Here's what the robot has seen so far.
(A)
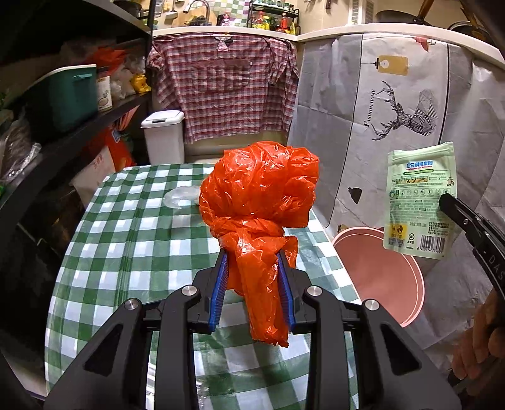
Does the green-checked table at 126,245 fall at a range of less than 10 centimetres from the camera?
No

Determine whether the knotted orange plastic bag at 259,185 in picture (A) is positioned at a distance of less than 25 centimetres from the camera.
Yes

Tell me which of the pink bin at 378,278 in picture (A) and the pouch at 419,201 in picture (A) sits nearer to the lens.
The pouch

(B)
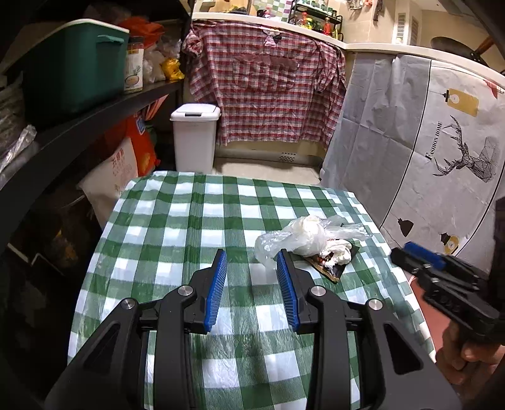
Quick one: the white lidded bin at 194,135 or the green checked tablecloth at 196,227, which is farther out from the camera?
The white lidded bin

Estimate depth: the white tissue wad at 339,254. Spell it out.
Twenty-four centimetres

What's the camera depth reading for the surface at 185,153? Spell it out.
Seventy-seven centimetres

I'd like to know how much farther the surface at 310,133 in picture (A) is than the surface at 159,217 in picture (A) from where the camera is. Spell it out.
Fifty-three centimetres

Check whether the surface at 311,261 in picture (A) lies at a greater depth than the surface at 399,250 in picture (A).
Yes

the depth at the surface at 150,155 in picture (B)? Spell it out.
Sixty-two centimetres

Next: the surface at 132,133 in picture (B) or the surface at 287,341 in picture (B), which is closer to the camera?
The surface at 287,341 in picture (B)

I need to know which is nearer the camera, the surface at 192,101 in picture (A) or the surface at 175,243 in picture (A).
The surface at 175,243 in picture (A)

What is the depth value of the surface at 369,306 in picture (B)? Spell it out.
Six centimetres

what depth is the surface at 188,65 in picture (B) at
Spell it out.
Seventy centimetres

